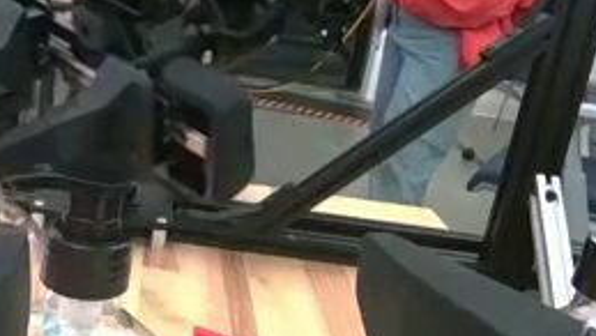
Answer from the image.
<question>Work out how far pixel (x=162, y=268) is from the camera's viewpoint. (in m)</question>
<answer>0.593</answer>
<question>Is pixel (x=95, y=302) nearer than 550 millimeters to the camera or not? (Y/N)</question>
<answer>Y</answer>
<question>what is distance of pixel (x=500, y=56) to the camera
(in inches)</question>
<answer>25.6</answer>
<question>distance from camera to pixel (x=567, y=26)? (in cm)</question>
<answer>63.8</answer>
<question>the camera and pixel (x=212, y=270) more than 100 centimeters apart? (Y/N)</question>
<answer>N</answer>
